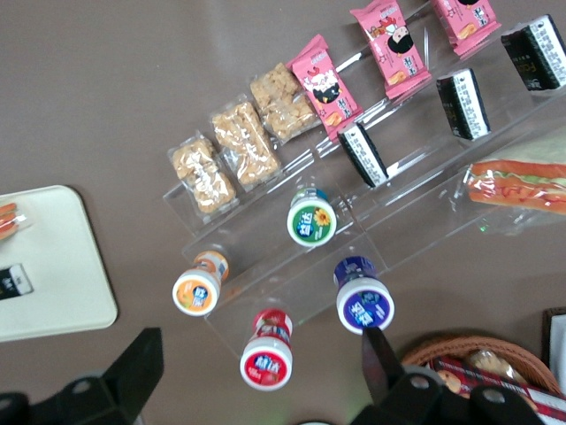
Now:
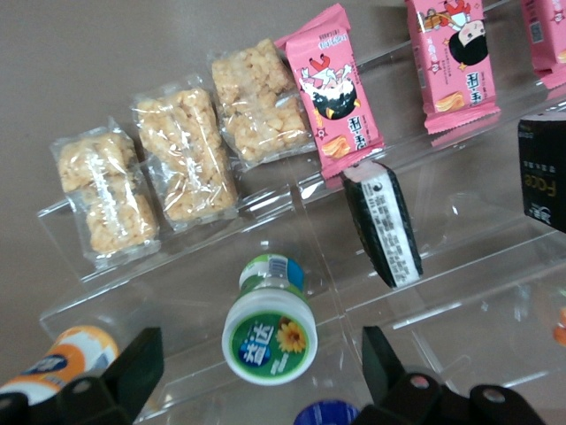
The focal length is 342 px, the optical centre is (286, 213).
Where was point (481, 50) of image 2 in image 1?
[408, 42]
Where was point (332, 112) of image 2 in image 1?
[326, 98]
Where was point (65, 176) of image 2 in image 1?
[179, 169]
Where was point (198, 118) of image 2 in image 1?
[249, 119]
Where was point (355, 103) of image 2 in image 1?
[339, 90]
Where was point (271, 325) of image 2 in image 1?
[311, 212]
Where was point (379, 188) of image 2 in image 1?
[354, 134]
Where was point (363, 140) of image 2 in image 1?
[349, 111]
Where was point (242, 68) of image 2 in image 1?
[269, 84]
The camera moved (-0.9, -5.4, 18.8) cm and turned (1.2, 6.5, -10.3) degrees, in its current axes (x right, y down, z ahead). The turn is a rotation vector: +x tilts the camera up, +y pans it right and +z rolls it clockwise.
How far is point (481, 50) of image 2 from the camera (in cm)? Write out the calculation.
Same point in image 1: (408, 42)
Lens distortion: small
With the camera's turn undone = (408, 42) rotated by (-1.2, -6.5, 10.3) degrees = (391, 77)
Parallax in x = 391 - 481 = -90 px
Pixels from centre = 391 - 286 = 105 px
Depth = (focal length * move right - pixels from centre * move ahead) / parallax = (342 * (-0.9) - 105 * 18.8) / (-90) = (-307.8 - 1974) / (-90) = -2281.8 / (-90) = 25.4 cm
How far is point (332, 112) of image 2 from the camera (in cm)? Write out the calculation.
Same point in image 1: (326, 98)
Lens distortion: small
With the camera's turn undone = (326, 98) rotated by (-1.2, -6.5, 10.3) degrees = (306, 112)
Parallax in x = 306 - 332 = -26 px
Pixels from centre = 306 - 286 = 20 px
Depth = (focal length * move right - pixels from centre * move ahead) / parallax = (342 * (-0.9) - 20 * 18.8) / (-26) = (-307.8 - 376) / (-26) = -683.8 / (-26) = 26.3 cm
